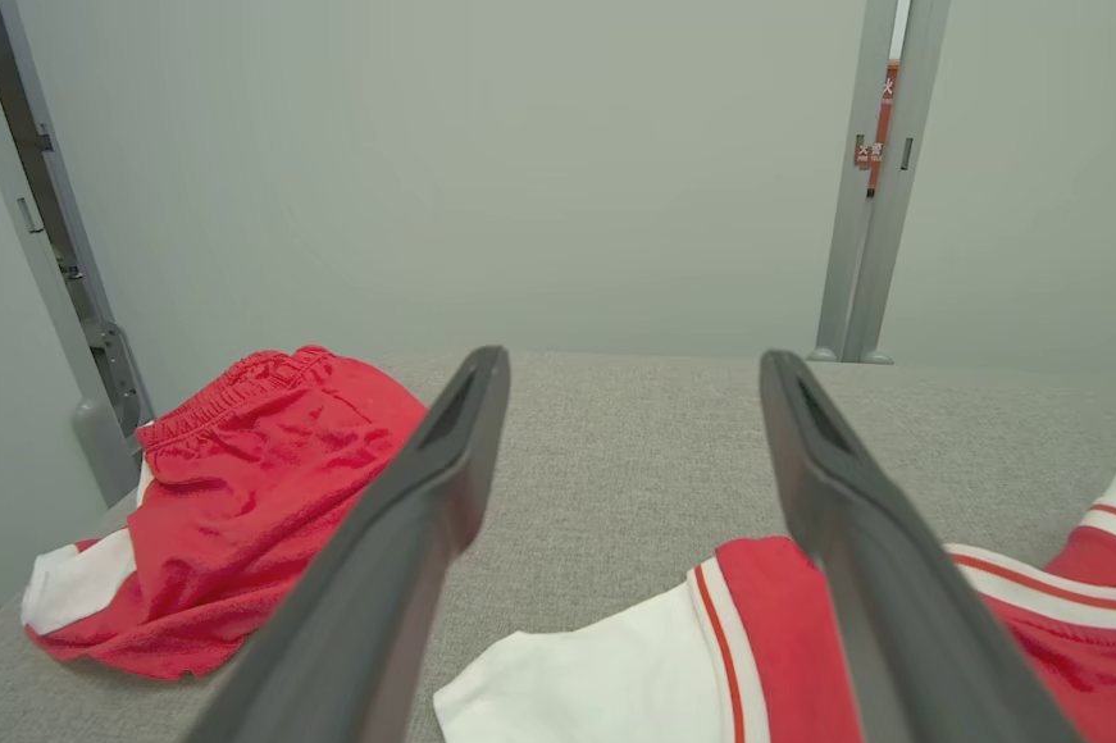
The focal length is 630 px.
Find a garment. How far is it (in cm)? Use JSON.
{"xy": [150, 597], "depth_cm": 23.9}
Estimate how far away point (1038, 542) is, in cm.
29.0
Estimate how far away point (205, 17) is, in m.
0.669
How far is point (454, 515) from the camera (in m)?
0.080
